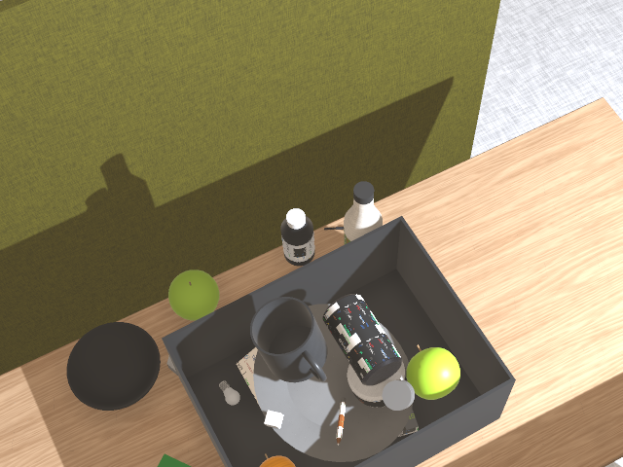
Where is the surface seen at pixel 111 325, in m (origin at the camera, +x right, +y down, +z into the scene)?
(-0.318, 0.146, 1.573)

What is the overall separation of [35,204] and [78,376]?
16.87 inches

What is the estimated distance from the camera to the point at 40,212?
186.7cm

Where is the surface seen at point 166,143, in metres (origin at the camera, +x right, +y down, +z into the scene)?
(-0.274, -0.171, 1.878)

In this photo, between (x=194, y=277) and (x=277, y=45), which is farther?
(x=277, y=45)

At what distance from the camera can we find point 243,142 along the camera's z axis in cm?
199.6

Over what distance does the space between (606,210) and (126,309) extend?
1166 millimetres

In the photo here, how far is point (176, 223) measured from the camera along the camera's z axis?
212.6cm

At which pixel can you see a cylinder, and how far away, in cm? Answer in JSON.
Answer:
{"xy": [398, 395], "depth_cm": 138.4}

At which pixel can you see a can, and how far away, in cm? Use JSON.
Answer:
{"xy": [362, 340], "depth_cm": 138.6}

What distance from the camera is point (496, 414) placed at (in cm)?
148.0

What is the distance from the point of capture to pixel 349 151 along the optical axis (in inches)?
87.53

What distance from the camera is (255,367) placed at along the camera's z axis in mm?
1433

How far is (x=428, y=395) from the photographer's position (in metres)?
1.407

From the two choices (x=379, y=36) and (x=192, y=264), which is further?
(x=192, y=264)

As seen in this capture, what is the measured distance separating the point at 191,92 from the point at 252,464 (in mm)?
685

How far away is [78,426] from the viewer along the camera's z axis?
5.014ft

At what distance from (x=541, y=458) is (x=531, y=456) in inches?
0.63

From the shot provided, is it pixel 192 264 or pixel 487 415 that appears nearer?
pixel 487 415
